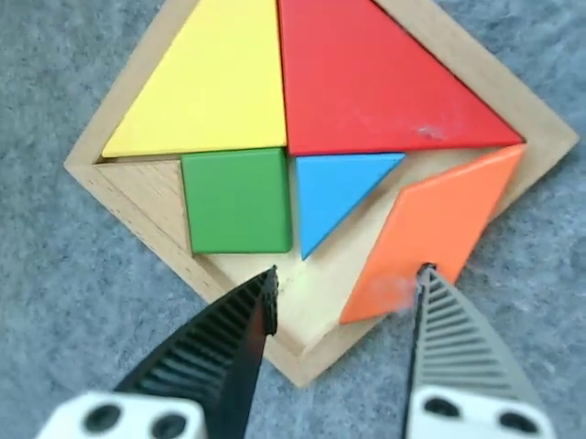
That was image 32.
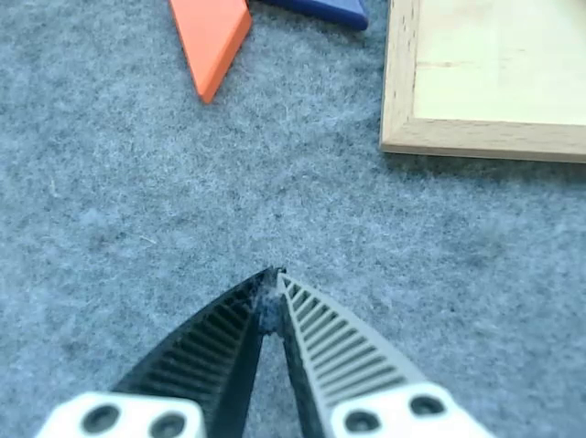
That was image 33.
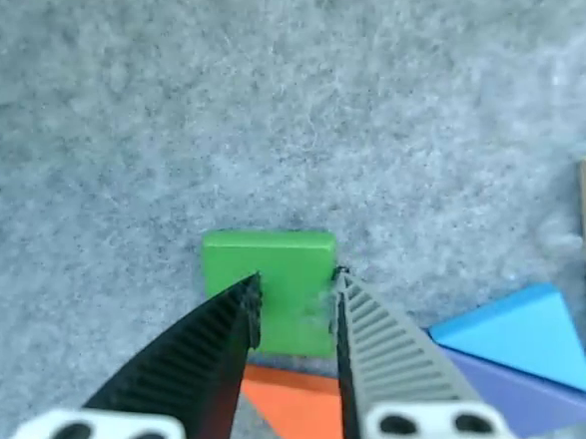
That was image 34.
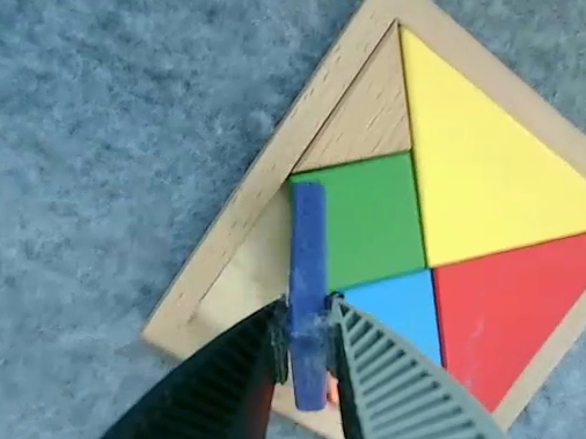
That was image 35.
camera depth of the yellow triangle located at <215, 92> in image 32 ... 13.3cm.
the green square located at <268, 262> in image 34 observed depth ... 11.6cm.
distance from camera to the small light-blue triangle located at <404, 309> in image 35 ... 15.6cm.
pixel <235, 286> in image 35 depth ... 15.3cm.
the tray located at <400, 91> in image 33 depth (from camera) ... 13.1cm.
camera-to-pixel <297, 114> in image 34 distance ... 10.9cm.
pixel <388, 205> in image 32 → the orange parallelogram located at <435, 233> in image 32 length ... 1.9cm.
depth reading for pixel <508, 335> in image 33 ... 12.7cm.
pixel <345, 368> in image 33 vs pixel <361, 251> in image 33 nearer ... Pixel <345, 368> in image 33.
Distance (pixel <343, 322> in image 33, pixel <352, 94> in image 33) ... 7.9cm.
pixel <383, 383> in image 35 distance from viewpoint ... 9.5cm.
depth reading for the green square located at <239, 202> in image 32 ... 13.9cm.
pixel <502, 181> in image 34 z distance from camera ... 11.4cm.
